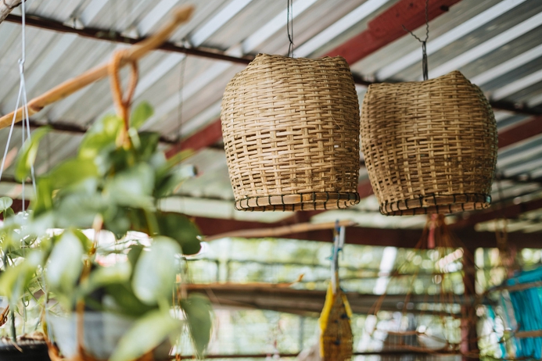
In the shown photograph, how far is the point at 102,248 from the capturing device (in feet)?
3.00

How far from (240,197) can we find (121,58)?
83cm

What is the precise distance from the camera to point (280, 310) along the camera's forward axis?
5080 mm

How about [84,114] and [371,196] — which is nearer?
[84,114]

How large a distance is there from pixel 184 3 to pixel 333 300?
5.45 feet

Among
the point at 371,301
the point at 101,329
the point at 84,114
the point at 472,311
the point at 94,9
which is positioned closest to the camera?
the point at 101,329

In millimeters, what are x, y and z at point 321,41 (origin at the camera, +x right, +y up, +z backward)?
(268, 736, -3093)

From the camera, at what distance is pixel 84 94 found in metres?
3.53

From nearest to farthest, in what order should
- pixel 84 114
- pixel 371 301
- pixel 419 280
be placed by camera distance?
pixel 84 114
pixel 371 301
pixel 419 280

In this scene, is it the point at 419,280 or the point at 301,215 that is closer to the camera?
the point at 301,215

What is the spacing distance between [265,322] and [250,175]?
636 centimetres

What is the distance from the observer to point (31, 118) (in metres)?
3.97

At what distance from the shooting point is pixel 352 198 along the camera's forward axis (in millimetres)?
1488

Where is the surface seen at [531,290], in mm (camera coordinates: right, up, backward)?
(1809, -763, -4073)

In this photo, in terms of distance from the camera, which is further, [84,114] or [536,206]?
[536,206]

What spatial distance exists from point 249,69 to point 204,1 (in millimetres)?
1293

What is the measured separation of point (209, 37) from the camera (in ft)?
9.77

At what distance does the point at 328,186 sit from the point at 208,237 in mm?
3875

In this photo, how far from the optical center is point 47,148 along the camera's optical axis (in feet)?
14.8

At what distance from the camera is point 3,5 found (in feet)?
5.07

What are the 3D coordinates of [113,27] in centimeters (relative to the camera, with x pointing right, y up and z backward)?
(-76, 74, -285)

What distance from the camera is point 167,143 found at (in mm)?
4545

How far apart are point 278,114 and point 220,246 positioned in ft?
23.5
